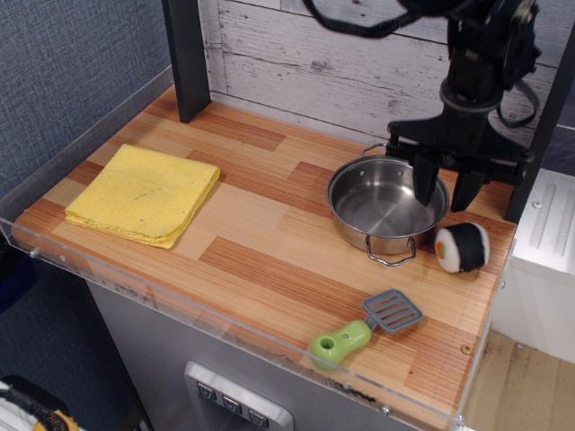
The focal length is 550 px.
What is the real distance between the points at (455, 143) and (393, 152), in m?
0.05
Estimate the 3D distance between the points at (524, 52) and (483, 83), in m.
0.03
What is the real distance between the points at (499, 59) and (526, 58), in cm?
2.0
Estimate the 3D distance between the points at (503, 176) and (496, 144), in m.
0.03
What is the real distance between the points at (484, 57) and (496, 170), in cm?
10.1
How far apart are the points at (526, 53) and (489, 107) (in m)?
0.04
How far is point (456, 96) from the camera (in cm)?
35.9
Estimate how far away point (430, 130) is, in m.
0.41
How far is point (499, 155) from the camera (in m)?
0.39
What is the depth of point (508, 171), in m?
0.40
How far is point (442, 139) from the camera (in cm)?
38.9
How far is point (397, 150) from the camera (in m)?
0.42
